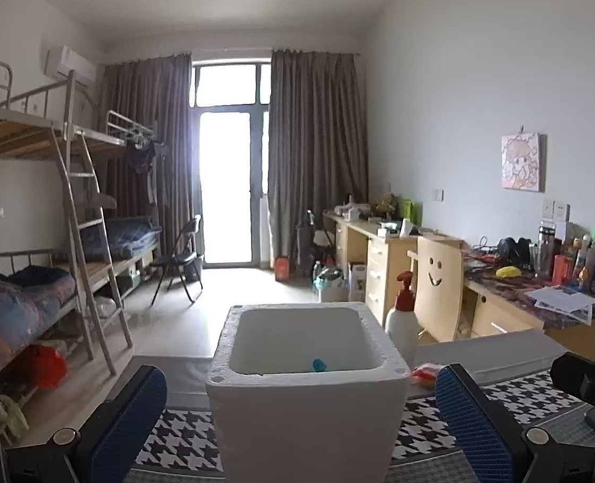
Q1. Is pixel 352,104 out past 2 m from the camera? (yes/no)
A1. Yes

Q2. Is pixel 281,472 out past 0.6 m from the camera? (yes/no)
A2. No

Q3. Is pixel 370,305 out past 3 m from the camera? (yes/no)
A3. No

Q4. Is pixel 109,305 out past 1 m from the camera? (yes/no)
A4. Yes

Q5. Is pixel 361,192 out past 6 m from the camera? (yes/no)
A5. No

Q6. Is pixel 70,77 out past 0.7 m from the camera? (yes/no)
A6. Yes

